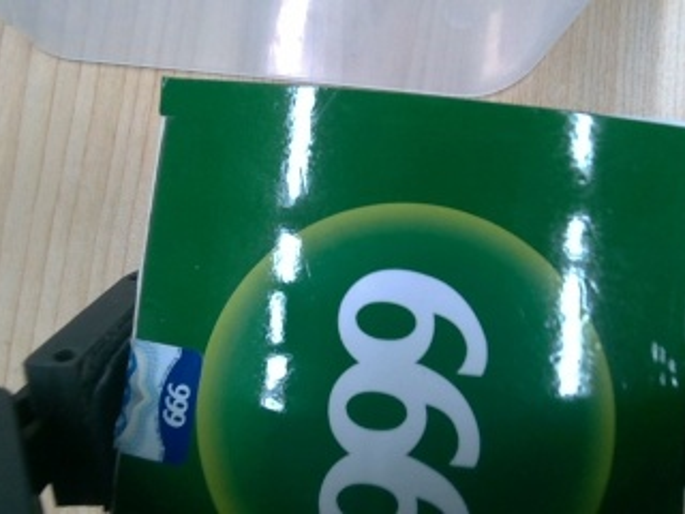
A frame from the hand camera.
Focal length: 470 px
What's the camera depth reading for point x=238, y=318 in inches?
2.6

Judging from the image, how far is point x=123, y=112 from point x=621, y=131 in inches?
5.4

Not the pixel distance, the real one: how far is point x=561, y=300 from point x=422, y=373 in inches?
0.9

